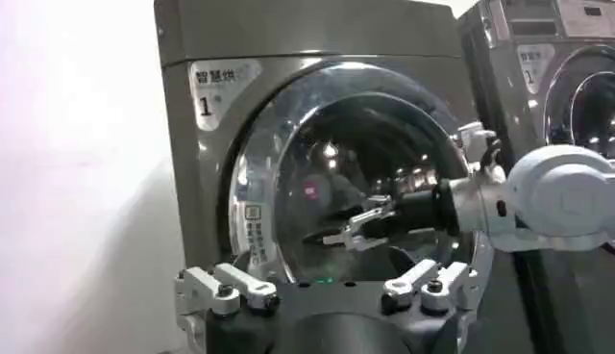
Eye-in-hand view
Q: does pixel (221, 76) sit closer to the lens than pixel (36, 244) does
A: yep
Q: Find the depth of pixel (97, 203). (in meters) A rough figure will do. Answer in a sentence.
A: The range from the camera to pixel (97, 203) is 1.22 m.
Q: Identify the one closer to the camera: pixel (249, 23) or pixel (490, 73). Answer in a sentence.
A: When pixel (249, 23) and pixel (490, 73) are compared by distance to the camera, the closer is pixel (249, 23).
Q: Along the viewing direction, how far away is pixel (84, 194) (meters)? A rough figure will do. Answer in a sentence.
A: Seen from the camera, pixel (84, 194) lies at a depth of 1.21 m.
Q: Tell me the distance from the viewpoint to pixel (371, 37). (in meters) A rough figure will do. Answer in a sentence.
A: Pixel (371, 37) sits 0.65 m from the camera.
